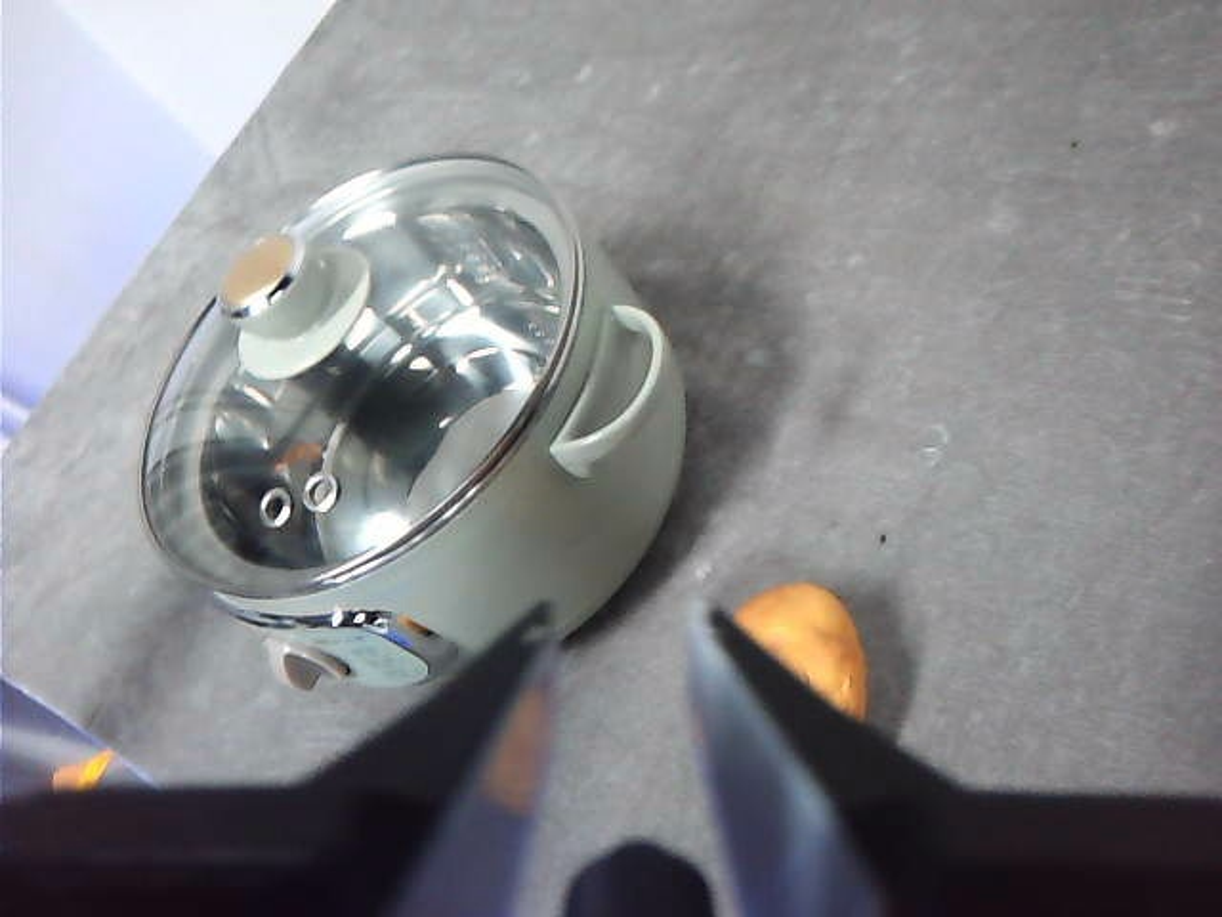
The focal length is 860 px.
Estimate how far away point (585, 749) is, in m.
0.405
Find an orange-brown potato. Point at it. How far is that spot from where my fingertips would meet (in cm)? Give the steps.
Where the fingertips would meet: at (625, 621), depth ≈ 13.4 cm
Orange-brown potato: at (799, 621), depth ≈ 33.4 cm
Forward = object depth - fingertip depth = 33.4 - 13.4 = 20.0 cm
Right of the fingertips ≈ 6.7 cm
Down from the fingertips ≈ 3.9 cm
Distance = √(forward² + right² + down²) = √(20.0² + 6.7² + 3.9²) = 21.4 cm
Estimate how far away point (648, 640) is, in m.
0.418
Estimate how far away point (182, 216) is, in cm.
86.7
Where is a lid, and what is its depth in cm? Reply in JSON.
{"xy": [371, 358], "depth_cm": 49.3}
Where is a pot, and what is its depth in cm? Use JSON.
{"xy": [413, 440], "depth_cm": 51.3}
